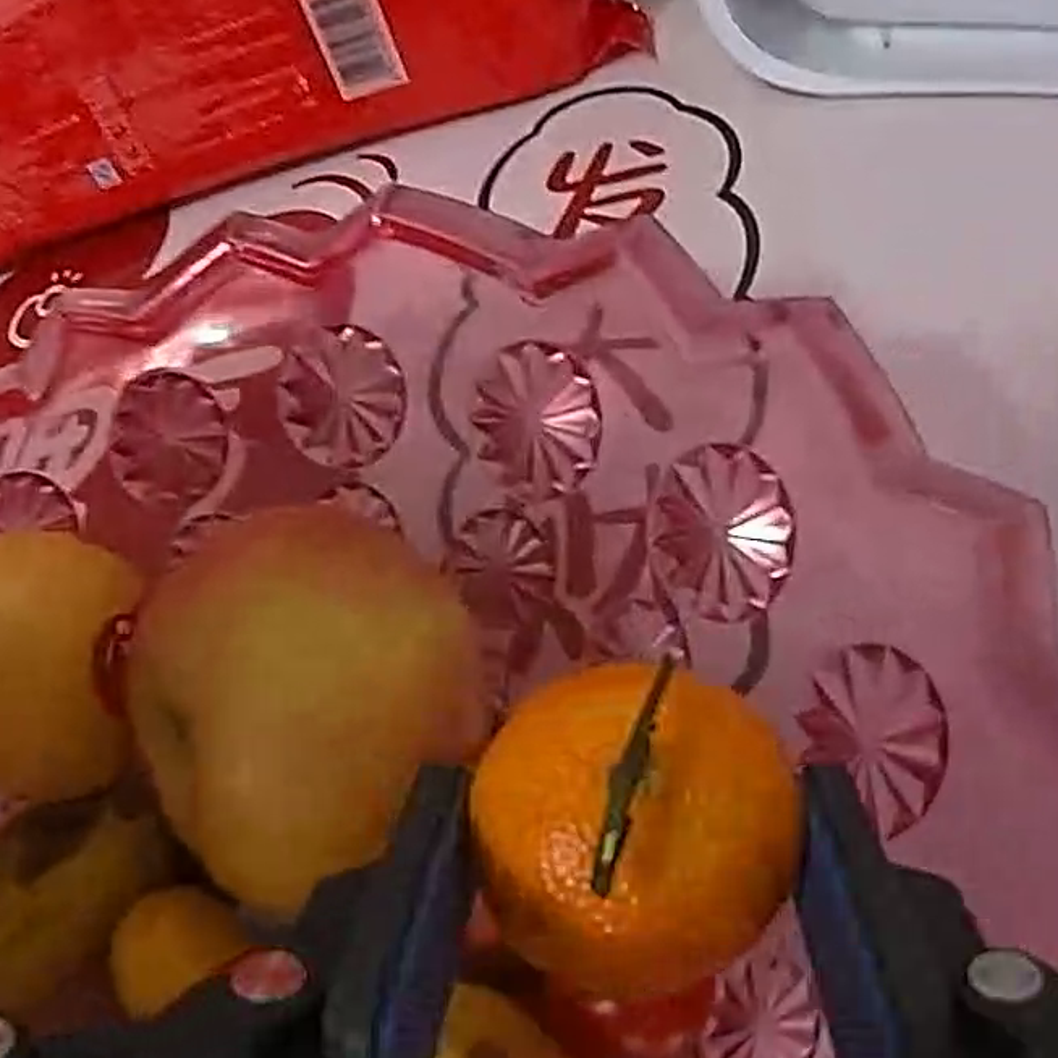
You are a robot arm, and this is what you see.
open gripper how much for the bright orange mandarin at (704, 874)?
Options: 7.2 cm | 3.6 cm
3.6 cm
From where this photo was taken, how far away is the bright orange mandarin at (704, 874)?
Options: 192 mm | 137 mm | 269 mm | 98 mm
98 mm
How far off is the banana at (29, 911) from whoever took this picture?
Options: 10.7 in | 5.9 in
5.9 in
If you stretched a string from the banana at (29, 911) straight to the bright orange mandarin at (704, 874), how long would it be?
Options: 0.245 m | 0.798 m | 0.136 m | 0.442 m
0.136 m
